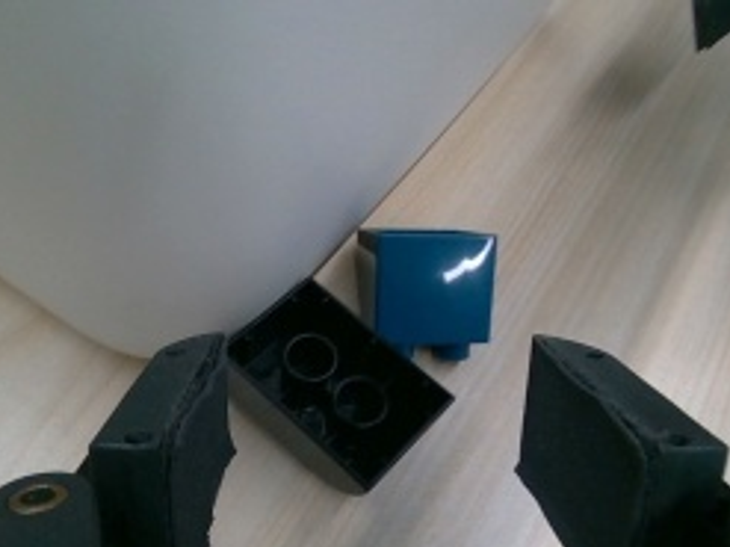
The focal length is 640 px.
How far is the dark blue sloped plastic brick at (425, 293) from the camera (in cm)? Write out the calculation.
Actual size: about 3.1 cm
Endpoints: (425, 229), (425, 347)
Size in pixels = 347 - 229 = 118 px
Depth = focal length * actual size / size in pixels = 640 * 3.1 / 118 = 16.8 cm
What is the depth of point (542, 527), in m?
0.16
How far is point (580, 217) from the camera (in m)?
0.22
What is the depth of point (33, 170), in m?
0.11
